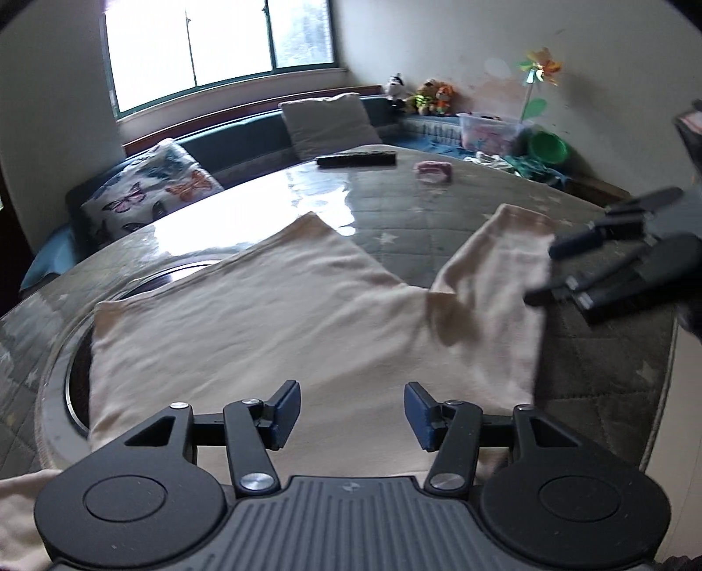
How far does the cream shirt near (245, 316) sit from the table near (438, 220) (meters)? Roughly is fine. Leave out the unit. 0.25
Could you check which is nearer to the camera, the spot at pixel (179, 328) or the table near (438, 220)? spot at pixel (179, 328)
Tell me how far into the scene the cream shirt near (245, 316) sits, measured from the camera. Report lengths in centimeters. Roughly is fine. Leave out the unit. 26
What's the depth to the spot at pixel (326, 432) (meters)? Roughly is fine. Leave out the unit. 0.17
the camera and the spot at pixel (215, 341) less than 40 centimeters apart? Yep.
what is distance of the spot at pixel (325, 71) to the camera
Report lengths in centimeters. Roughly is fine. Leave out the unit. 235
